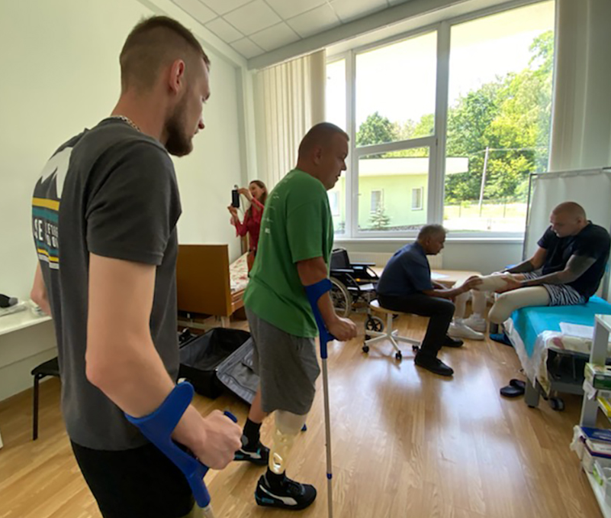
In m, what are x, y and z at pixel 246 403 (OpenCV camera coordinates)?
(-0.38, 0.92, 1.97)

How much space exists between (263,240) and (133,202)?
810 mm

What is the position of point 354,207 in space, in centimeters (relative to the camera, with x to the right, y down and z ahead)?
(70, -74, 464)

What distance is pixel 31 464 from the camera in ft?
5.11

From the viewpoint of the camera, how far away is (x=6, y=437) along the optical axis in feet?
5.74

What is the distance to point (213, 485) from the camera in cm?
142

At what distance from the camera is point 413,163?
422 cm

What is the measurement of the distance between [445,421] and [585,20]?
3886 millimetres

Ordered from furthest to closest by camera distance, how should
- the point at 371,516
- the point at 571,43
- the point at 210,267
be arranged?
the point at 571,43 → the point at 210,267 → the point at 371,516

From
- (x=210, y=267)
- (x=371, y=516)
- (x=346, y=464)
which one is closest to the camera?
(x=371, y=516)

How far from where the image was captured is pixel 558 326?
1.99 metres

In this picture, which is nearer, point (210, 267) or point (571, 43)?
point (210, 267)

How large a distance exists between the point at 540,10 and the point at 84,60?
4553mm

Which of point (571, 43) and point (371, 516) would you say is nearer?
point (371, 516)

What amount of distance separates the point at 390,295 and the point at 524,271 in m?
1.41

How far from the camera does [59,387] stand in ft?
7.58

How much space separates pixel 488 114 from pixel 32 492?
4.99m

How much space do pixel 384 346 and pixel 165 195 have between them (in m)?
2.76

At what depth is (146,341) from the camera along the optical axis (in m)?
0.42

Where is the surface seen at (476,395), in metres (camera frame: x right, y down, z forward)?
(1.13, 0.91, 2.11)

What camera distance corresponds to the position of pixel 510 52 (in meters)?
3.69

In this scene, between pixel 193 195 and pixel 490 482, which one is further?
pixel 193 195

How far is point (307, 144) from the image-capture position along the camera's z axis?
4.09ft
